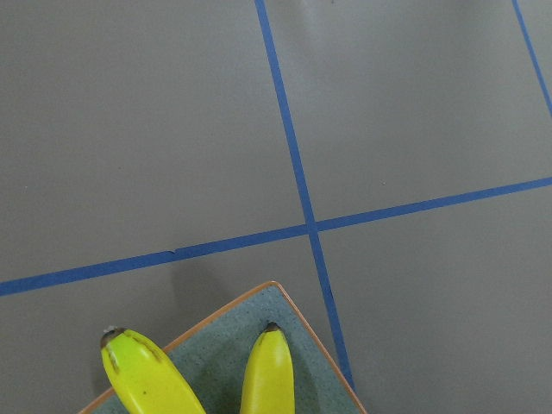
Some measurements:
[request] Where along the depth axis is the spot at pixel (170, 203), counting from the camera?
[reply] approximately 354 millimetres
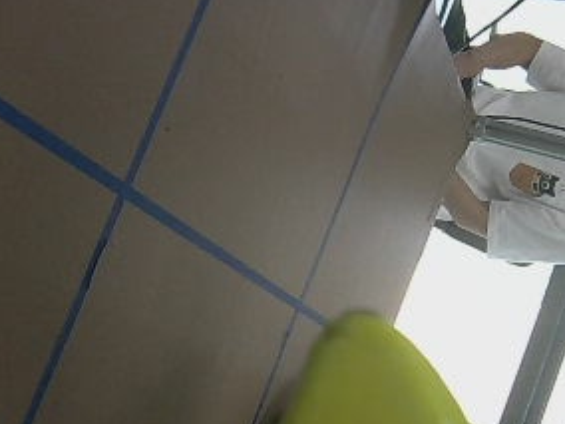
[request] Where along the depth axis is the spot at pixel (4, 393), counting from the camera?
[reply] approximately 602 millimetres
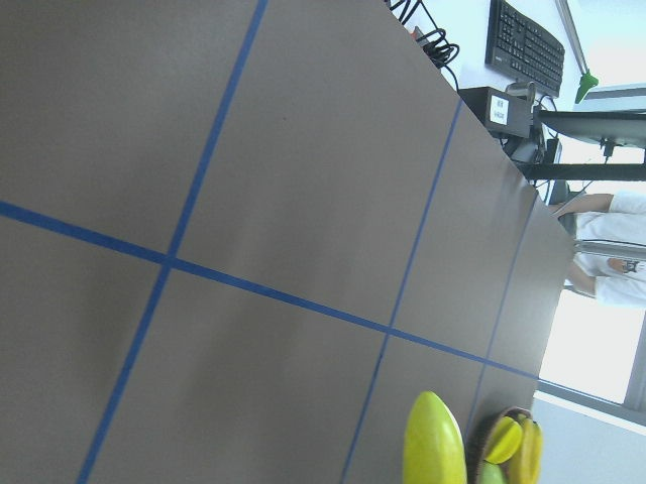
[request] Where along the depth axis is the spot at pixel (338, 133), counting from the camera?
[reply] approximately 578 millimetres
